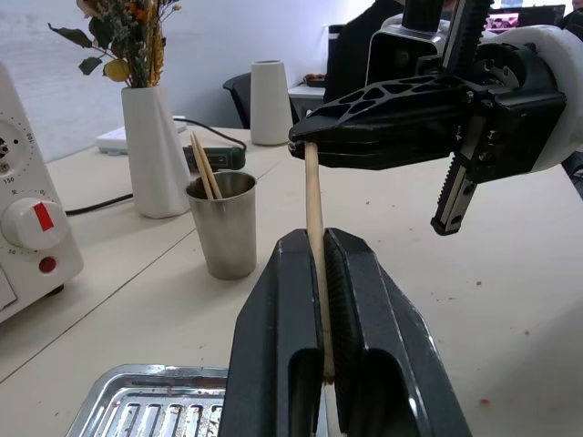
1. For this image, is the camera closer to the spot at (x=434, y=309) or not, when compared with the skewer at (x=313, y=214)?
No
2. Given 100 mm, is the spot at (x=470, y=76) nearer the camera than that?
No
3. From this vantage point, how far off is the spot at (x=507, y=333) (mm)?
267
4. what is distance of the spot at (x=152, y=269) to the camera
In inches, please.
14.2
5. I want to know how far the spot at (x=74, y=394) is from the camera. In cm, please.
23.3
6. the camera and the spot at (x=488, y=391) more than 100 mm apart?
Yes
